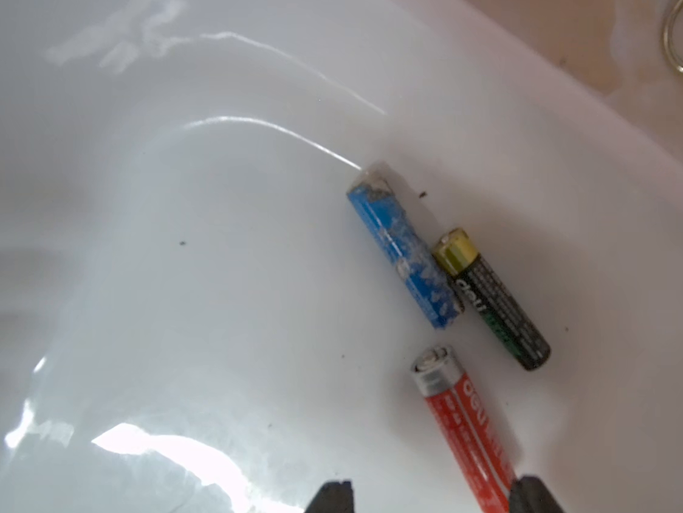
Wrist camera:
Question: Depth of the spot at x=356, y=330 from the viewer?
(A) 240 mm
(B) 167 mm
(C) 82 mm
(D) 117 mm
Answer: (D)

Question: What depth does the camera see the spot at x=531, y=353 at?
(A) 22 mm
(B) 229 mm
(C) 48 mm
(D) 105 mm
Answer: (D)

Question: Checking: how far is the spot at x=63, y=401 from the spot at x=86, y=440? A rough figure will do.
Answer: 11 mm

